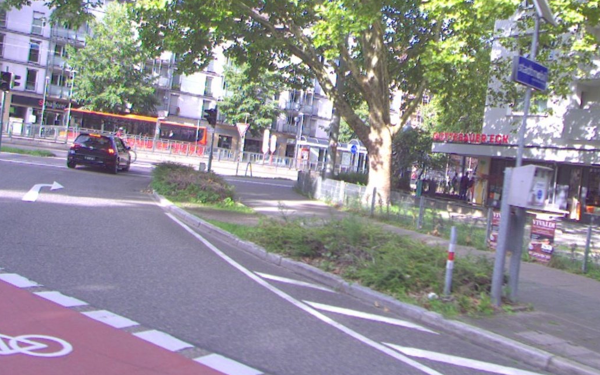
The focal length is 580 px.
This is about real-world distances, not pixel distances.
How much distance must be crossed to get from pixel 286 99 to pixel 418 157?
41.9m

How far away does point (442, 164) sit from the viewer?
3471 centimetres

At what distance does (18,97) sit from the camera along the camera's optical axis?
194ft

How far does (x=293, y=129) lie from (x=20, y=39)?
31054mm

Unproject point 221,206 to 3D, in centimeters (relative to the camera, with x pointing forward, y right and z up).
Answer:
(1574, -208, -49)

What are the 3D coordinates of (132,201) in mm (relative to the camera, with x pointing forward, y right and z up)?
(14243, -3969, -327)

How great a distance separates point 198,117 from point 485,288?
63.7m

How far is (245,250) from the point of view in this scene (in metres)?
9.68

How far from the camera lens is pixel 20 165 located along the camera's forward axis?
65.9 feet

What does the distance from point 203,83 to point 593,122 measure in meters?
50.5

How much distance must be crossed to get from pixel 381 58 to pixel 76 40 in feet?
158

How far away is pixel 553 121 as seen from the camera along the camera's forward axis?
90.2 ft

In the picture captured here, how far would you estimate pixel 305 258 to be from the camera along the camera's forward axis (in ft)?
28.4

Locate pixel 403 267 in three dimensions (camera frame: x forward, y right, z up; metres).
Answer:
(7.34, 1.33, -0.99)

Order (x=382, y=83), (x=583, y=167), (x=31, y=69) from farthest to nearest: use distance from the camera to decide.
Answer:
(x=31, y=69) > (x=583, y=167) > (x=382, y=83)

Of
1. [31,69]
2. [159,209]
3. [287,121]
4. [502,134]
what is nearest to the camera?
[159,209]

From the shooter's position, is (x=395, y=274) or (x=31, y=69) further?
(x=31, y=69)

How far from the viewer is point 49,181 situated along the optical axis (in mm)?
16361

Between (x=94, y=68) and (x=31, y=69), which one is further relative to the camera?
(x=31, y=69)

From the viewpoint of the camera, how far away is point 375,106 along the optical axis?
20674mm

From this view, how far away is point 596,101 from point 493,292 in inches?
925

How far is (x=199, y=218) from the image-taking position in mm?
12179

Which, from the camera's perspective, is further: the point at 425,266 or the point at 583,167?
the point at 583,167
